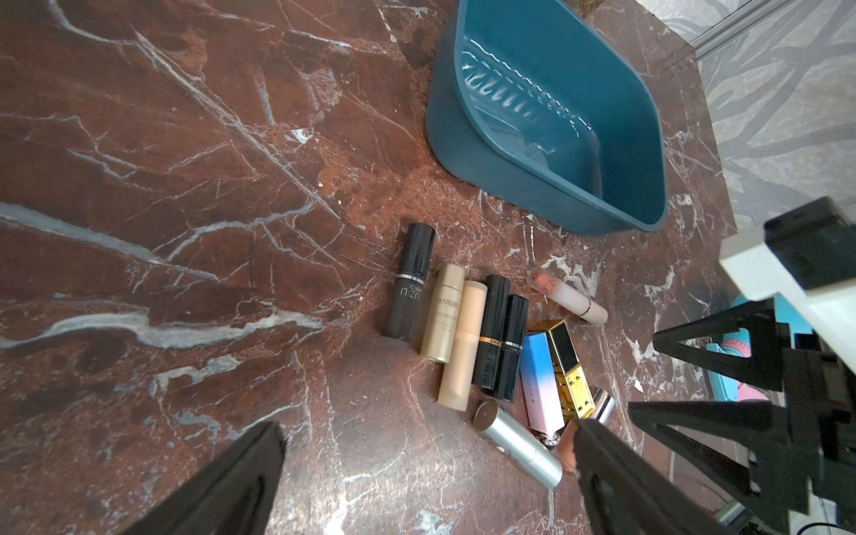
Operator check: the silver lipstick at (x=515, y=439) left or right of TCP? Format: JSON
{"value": "right"}
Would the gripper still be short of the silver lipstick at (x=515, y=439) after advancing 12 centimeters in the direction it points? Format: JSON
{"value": false}
